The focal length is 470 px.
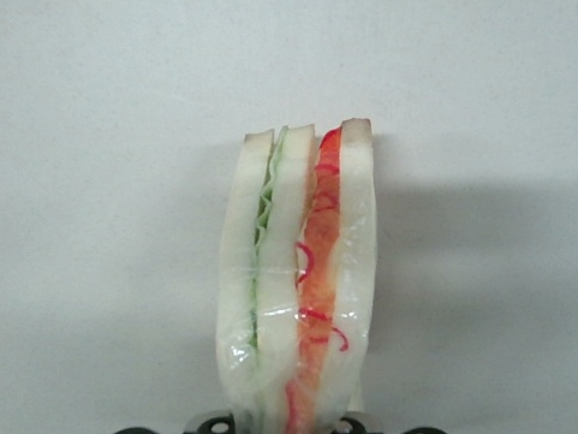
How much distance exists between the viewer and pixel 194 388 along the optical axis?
24.1cm

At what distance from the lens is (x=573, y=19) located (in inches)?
7.54

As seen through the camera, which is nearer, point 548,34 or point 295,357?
point 295,357

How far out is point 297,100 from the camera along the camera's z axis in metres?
0.208

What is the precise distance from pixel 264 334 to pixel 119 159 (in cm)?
13.2

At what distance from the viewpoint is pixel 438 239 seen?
215 millimetres

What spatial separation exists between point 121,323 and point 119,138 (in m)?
0.090

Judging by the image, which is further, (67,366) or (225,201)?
(67,366)

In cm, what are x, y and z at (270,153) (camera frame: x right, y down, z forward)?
(-0.6, -2.2, 16.3)

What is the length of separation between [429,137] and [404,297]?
3.03 inches

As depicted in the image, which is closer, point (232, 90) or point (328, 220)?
point (328, 220)

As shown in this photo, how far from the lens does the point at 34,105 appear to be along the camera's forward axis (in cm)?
21.7

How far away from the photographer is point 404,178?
0.692 feet

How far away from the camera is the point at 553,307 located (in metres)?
0.218

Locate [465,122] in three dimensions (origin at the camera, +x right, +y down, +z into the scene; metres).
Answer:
(0.079, -0.042, 0.204)

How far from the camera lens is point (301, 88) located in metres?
0.207

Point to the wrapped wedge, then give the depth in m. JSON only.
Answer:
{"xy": [297, 308], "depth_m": 0.125}

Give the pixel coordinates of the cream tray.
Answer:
(518, 128)
